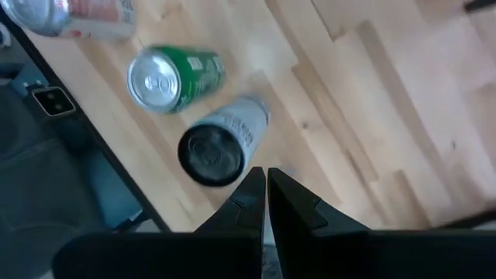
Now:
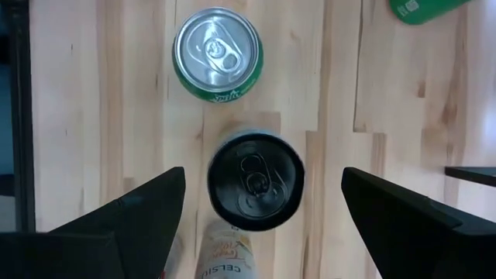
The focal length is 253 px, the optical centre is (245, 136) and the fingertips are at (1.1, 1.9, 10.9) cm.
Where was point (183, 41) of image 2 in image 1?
[134, 88]
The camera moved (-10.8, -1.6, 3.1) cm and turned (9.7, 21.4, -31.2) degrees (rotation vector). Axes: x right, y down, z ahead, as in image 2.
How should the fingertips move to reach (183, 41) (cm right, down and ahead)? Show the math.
Same point in image 1: (134, 88)
Lens distortion: small
With the camera's turn undone = (134, 88) rotated by (-9.7, -21.4, 31.2) degrees = (49, 34)
Shift in x = 49 - 183 = -134 px
Pixels from centre = 49 - 245 = -196 px
Depth = (focal length * move right - pixels from centre * move ahead) / shift = (253 * (-10.8) - (-196) * 3.1) / (-134) = (-2732.4 - (-607.6)) / (-134) = -2124.8 / (-134) = 15.9 cm
Right of the camera = (x - centre x) * depth / focal length = (183 - 245) * 15.9 / 253 = -3.9 cm
Down from the camera = (y - centre y) * depth / focal length = (41 - 136) * 15.9 / 253 = -6.0 cm
From the fingertips = (right, down, depth) - fingertips = (-3.9, -6.0, 15.9) - (1.1, 1.9, 10.9) = (-5.0, -7.9, 5.0) cm
Between the fingers? no
